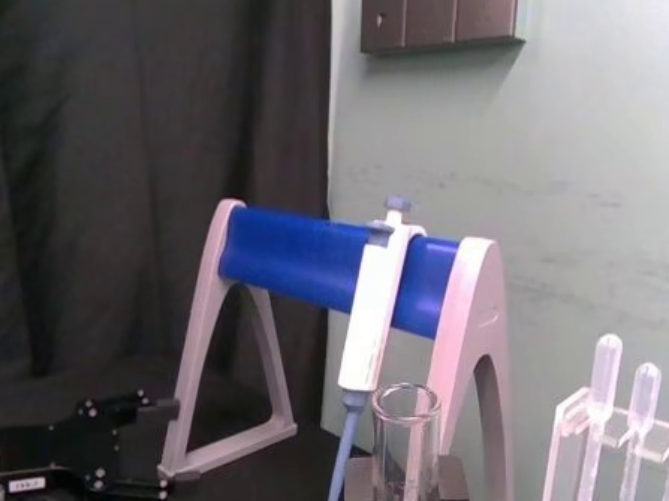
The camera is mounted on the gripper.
1. Tell me how much more distant point (599,257) is than the test tube at pixel (409,483).
About 23.9 inches.
2. Tell me how much more distant point (365,432) is than point (110,21).
About 11.7 inches.
3. Tell me how much more distant point (123,320) is than point (265,403).
About 5.8 inches.
4. I need to know: is point (611,102) over 46 inches from the camera?
no
5. Is point (268,347) at less than 60 inches from the camera?
yes
6. How far do you reckon the test tube at pixel (409,483) is from point (611,102)?
Roughly 27.4 inches.
